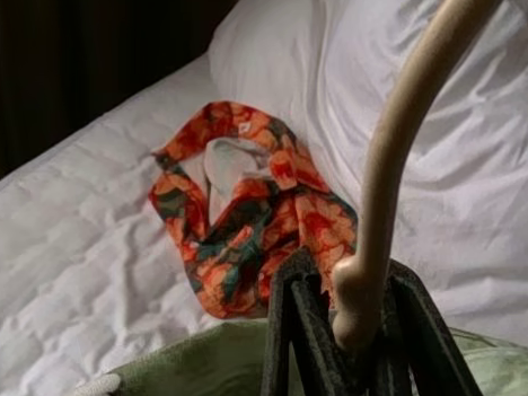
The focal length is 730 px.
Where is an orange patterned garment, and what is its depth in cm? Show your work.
Pixel: (284, 213)
Edge pixels: (173, 242), (318, 171)
Span in pixels = √((318 − 173)² + (242 − 171)²) = 161 px
True span ≈ 22.7 cm
Distance = focal length × true span ÷ span in pixels = 730 × 22.7 ÷ 161 = 102.9 cm
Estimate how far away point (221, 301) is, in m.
0.95
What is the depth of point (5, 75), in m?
1.73
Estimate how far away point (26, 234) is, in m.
1.00
